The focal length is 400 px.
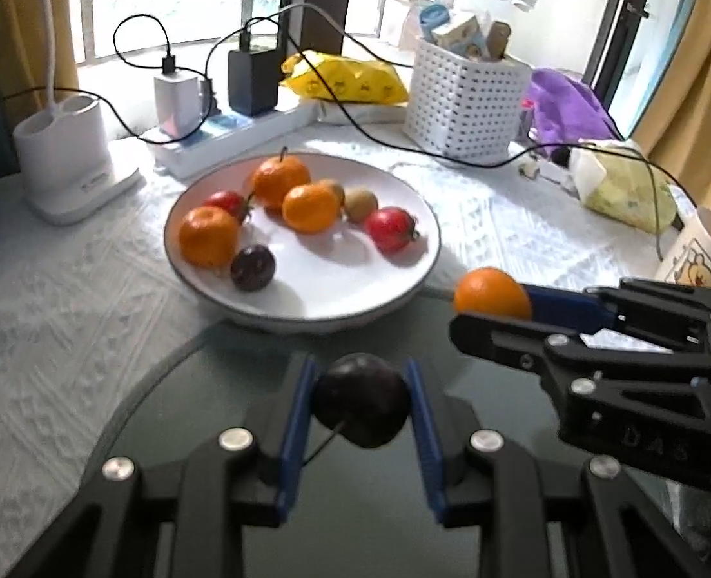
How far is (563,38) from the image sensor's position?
3.609 feet

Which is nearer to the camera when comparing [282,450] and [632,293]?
[282,450]

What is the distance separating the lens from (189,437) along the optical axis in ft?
0.545

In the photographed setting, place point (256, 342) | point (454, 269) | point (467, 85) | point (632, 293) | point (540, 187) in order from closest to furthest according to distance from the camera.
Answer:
point (632, 293)
point (256, 342)
point (454, 269)
point (467, 85)
point (540, 187)

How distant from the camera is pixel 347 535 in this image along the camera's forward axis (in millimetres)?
146

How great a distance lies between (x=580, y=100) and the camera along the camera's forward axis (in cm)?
42.6

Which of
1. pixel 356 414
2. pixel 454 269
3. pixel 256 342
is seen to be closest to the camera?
pixel 356 414

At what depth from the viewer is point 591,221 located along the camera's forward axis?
0.344 m

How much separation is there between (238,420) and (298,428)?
10.0cm

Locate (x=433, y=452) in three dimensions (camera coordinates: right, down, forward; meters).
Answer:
(0.017, 0.036, 0.079)

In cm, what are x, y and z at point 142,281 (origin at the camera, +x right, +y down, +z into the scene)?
(-13.7, -0.4, 22.9)

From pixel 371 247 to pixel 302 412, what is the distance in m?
0.182

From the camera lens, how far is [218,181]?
0.273 metres

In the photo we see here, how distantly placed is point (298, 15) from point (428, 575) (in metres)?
0.536

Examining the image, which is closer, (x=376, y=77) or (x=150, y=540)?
(x=150, y=540)

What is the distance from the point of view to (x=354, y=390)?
0.109 metres

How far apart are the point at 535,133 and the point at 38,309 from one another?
0.531m

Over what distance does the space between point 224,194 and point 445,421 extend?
8.47 inches

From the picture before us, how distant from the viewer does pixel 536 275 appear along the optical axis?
280 mm

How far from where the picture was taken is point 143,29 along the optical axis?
1.341m

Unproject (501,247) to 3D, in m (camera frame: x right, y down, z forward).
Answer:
(0.116, -0.033, 0.298)

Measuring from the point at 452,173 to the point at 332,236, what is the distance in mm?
165
